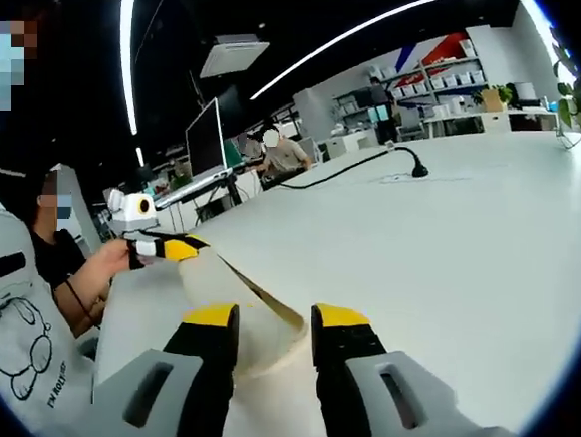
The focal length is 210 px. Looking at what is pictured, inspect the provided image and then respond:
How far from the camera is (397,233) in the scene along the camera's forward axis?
226mm

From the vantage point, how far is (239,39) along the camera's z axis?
81.87 inches

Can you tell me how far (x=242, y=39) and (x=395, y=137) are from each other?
11.288ft

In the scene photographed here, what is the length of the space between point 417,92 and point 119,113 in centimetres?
589.5

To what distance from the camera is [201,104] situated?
0.710m

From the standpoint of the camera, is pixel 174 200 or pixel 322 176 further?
pixel 322 176

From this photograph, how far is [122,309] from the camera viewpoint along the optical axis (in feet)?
0.763

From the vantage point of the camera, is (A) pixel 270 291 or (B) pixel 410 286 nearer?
(B) pixel 410 286

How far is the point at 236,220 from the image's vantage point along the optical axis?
0.519m

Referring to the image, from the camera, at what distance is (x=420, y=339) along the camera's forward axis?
0.330 feet

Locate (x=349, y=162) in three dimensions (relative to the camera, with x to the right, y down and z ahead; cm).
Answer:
(22.7, -21.1, 76.5)

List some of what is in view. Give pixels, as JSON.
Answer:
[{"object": "case", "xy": [229, 301]}]

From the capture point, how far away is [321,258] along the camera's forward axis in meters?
0.238

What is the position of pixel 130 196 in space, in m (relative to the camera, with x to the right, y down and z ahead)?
(-0.268, -0.035, 0.283)

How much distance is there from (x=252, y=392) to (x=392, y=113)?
5018mm

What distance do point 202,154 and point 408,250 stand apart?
29.28 inches

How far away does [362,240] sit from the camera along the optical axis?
243mm

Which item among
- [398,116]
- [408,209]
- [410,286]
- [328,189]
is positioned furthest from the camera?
[398,116]
